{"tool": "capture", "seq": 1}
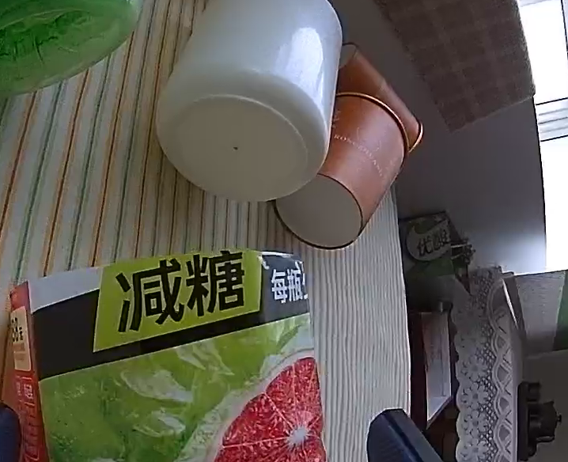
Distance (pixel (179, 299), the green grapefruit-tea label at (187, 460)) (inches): 1.3
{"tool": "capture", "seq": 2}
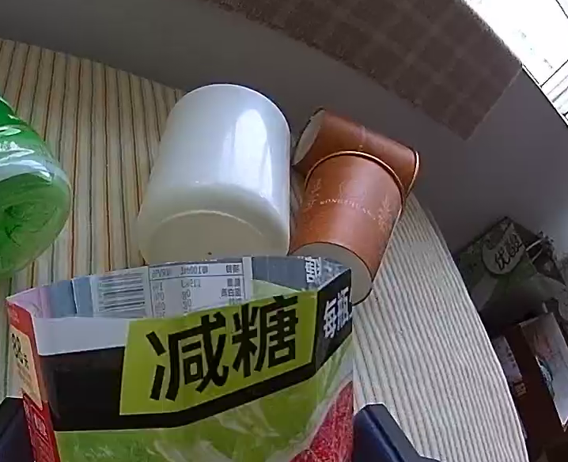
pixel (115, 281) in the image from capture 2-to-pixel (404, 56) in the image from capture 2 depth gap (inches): 13.4
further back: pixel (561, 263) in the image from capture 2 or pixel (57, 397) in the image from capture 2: pixel (561, 263) in the image from capture 2
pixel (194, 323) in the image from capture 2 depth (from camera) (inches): 2.7
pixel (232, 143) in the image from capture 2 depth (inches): 8.8
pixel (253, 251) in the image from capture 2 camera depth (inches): 8.4
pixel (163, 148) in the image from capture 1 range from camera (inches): 7.6
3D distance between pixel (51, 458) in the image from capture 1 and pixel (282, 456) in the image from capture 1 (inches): 2.0
